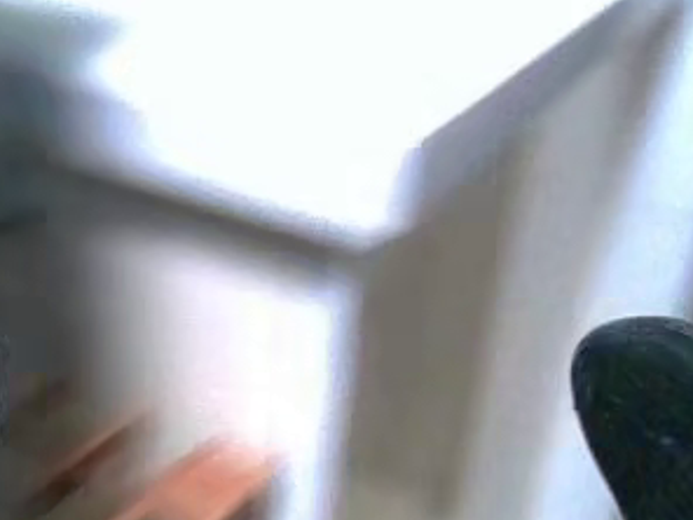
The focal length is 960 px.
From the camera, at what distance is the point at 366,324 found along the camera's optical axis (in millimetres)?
383

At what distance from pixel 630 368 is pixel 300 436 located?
1.033 feet

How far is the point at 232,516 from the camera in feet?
1.257

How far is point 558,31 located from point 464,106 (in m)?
0.113

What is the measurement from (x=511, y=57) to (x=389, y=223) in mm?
110

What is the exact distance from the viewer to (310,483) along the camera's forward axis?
0.403m

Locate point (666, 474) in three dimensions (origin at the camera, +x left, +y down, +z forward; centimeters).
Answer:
(-2.8, 1.9, 9.0)

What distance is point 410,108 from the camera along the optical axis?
340 millimetres

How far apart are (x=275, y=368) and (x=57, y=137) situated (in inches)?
5.17

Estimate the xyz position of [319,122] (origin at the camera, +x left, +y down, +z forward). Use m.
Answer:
(0.010, -0.046, 0.324)

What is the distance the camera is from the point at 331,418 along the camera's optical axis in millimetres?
391

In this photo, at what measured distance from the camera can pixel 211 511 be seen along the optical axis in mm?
377

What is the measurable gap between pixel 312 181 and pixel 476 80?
0.262ft

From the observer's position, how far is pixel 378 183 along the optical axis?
324 millimetres

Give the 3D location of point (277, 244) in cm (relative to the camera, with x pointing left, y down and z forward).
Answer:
(2.7, -0.6, 36.7)

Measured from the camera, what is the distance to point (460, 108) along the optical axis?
344mm

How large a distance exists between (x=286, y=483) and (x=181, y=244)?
0.112 meters

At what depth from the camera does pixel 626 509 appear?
0.319ft
